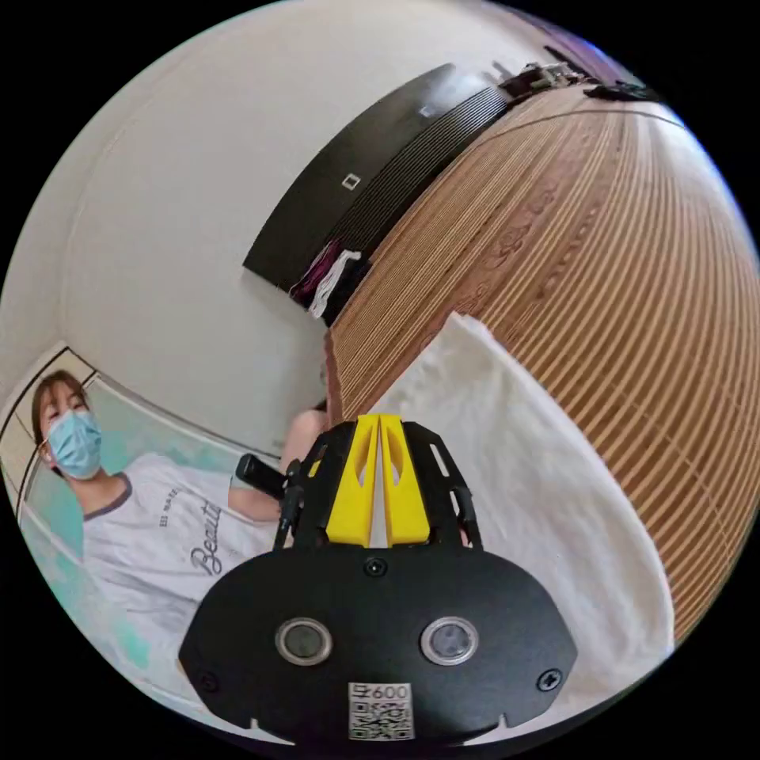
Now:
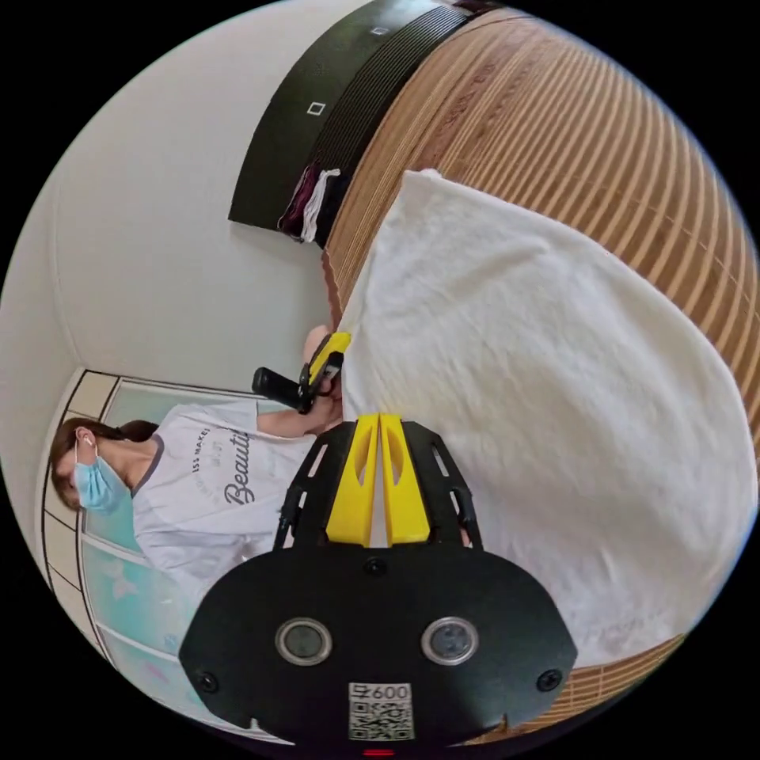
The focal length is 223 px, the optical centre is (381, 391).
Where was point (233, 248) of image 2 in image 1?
[240, 294]
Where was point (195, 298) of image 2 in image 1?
[190, 329]
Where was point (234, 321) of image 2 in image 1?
[221, 365]
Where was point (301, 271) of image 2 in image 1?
[297, 335]
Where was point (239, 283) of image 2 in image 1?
[236, 329]
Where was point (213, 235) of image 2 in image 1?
[224, 274]
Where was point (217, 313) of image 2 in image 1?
[206, 352]
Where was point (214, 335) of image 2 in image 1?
[198, 372]
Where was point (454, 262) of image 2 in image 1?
[479, 451]
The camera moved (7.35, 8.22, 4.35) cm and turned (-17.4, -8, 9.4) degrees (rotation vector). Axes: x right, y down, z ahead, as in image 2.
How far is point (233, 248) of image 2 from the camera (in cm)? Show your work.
Same point in image 1: (240, 294)
Lens distortion: too large to triangulate
Depth ~ 119.4 cm
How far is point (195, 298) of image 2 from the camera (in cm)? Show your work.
Same point in image 1: (190, 329)
Lens distortion: too large to triangulate
Depth ~ 130.4 cm
